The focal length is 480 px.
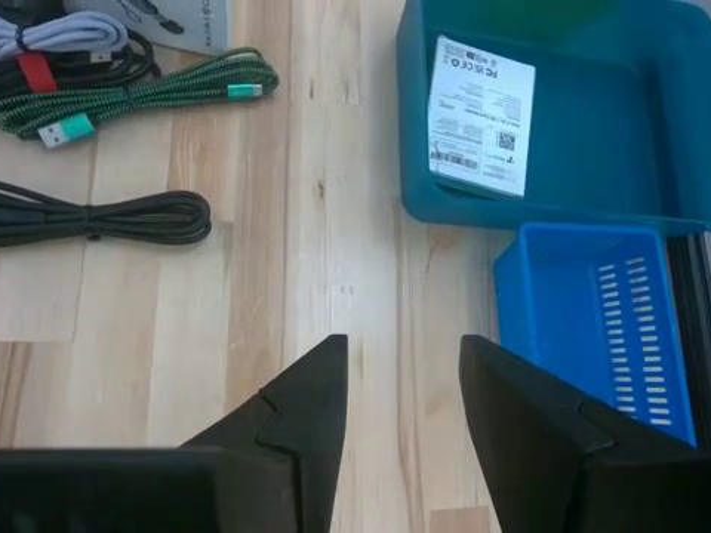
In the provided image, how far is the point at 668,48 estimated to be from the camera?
408 mm

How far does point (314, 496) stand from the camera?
0.069 meters

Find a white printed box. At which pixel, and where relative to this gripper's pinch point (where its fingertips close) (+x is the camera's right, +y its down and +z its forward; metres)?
(485,95), offset (0.089, -0.152, 0.261)

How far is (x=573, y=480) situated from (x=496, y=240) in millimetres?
321

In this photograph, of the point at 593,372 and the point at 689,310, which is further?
the point at 689,310

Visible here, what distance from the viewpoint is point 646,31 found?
1.320 ft

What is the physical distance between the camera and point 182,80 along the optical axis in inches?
12.59

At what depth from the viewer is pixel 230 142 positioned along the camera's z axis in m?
0.333

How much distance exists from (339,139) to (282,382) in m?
0.298

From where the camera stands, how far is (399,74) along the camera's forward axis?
1.227ft

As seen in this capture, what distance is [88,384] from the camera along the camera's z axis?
0.279 metres

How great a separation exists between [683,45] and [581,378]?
0.967ft

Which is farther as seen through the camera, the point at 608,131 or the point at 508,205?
the point at 608,131

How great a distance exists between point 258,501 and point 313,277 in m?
0.285

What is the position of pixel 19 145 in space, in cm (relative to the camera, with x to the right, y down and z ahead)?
(-20.9, -7.5, 29.8)

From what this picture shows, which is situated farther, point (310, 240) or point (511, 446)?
point (310, 240)

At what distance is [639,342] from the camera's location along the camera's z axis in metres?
0.341

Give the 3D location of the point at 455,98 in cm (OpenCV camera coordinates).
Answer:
(7.6, -12.8, 36.3)
